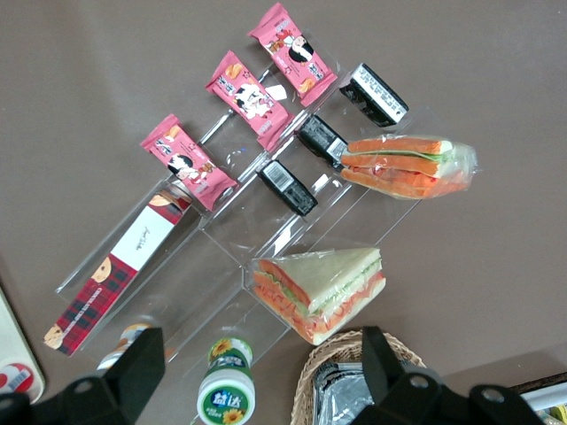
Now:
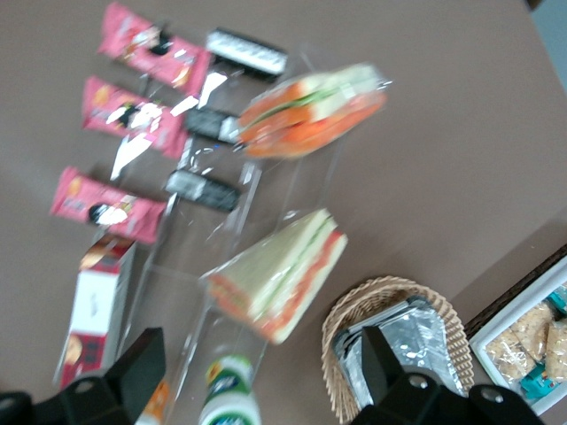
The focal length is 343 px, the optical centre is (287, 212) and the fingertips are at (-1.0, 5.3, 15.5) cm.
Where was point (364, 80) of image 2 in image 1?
[470, 160]
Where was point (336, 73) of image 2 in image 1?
[457, 146]
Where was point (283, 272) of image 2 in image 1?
[339, 286]
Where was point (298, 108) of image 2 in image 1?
[425, 160]
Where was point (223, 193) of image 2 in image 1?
[303, 197]
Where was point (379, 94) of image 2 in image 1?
[470, 177]
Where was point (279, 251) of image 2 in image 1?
[338, 267]
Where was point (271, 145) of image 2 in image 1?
[375, 178]
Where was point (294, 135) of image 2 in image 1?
[410, 179]
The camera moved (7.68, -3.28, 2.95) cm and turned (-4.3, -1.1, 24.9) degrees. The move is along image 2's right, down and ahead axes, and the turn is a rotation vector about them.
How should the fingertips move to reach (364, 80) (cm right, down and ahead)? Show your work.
In image 1: (470, 160)
Lens distortion: small
Without the rotation = (470, 160) rotated by (4.3, 1.1, -24.9) degrees = (437, 57)
Shift in x = 437 - 364 = 73 px
Pixels from centre = 437 - 287 = 150 px
Depth = (focal length × move right - pixels from centre × move ahead) / shift = (343 × 7.68 - 150 × 2.95) / 73 = (2634.24 - 442.5) / 73 = 2191.74 / 73 = 30.0 cm
Right of the camera ≈ 6.8 cm
Down from the camera ≈ -11.7 cm
Offset = (right, down, depth) - fingertips = (6.8, -11.7, 30.0) - (-1.0, 5.3, 15.5) = (7.8, -17.0, 14.5) cm
Between the fingers? no
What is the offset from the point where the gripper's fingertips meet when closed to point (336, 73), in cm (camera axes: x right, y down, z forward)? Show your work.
In image 1: (457, 146)
Lens distortion: small
Without the rotation = (457, 146) rotated by (4.3, 1.1, -24.9) degrees = (419, 49)
Shift in x = 419 - 336 = 83 px
Pixels from centre = 419 - 287 = 132 px
Depth = (focal length × move right - pixels from centre × move ahead) / shift = (343 × 7.68 - 132 × 2.95) / 83 = (2634.24 - 389.4) / 83 = 2244.84 / 83 = 27.0 cm
Right of the camera ≈ 3.9 cm
Down from the camera ≈ -11.1 cm
Offset = (right, down, depth) - fingertips = (3.9, -11.1, 27.0) - (-1.0, 5.3, 15.5) = (4.9, -16.4, 11.5) cm
Between the fingers? no
